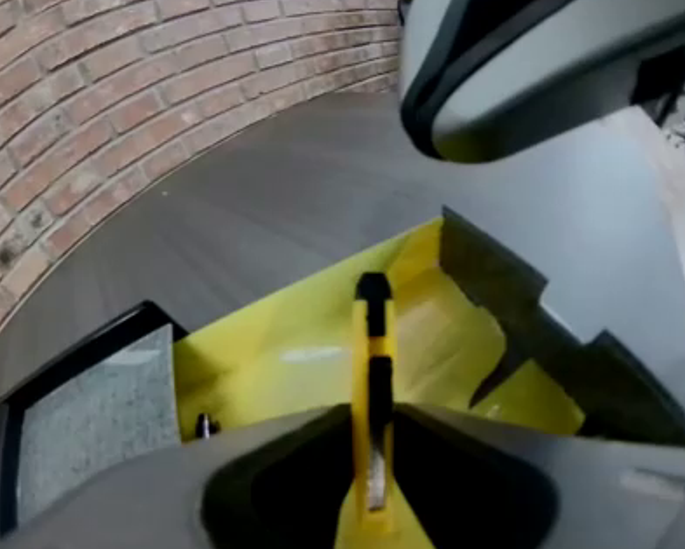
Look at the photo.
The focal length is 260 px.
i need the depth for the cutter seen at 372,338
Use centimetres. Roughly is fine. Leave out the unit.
11
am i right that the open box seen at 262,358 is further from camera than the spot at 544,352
yes
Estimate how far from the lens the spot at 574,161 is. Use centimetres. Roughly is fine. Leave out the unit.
26
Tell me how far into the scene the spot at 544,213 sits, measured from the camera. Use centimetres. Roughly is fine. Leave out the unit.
22
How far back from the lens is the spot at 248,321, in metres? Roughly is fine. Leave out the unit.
0.15
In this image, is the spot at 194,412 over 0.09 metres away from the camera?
yes
